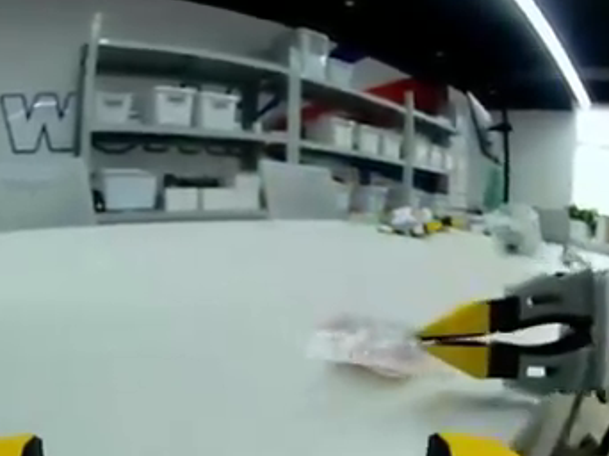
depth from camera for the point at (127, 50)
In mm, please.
It's 2054 mm away.
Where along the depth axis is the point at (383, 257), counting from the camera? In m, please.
0.758 m from the camera.
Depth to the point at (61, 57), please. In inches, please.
Estimated at 87.5 in.
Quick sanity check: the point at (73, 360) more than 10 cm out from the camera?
yep
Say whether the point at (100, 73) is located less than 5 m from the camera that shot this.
yep
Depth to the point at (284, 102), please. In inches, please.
Roughly 134.5 in.
